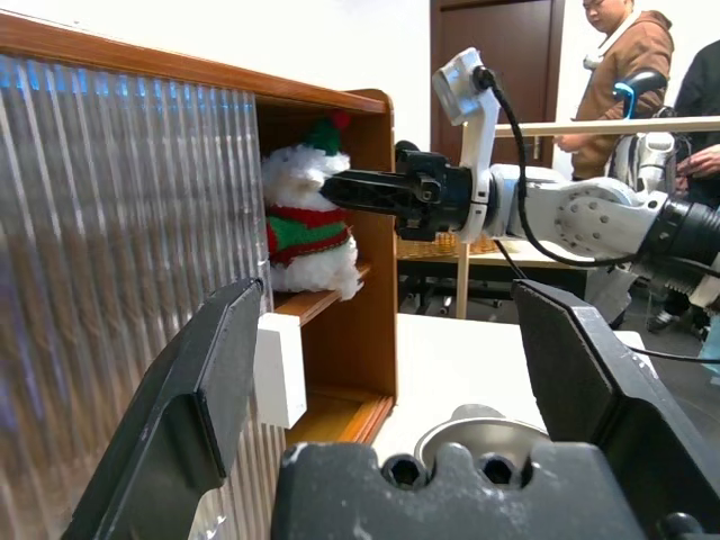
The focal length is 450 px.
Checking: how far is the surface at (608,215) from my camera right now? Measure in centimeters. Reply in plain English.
Judging by eye, the surface at (608,215) is 31.3 cm from the camera.

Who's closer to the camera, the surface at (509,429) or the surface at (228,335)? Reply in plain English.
Depth-wise, of the surface at (509,429) and the surface at (228,335), the nearer is the surface at (228,335).

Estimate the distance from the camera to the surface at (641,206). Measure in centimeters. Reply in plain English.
The camera is separated from the surface at (641,206) by 30.3 cm.

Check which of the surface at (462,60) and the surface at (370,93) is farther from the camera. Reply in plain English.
In this photo, of the surface at (462,60) and the surface at (370,93), the more distant one is the surface at (370,93).

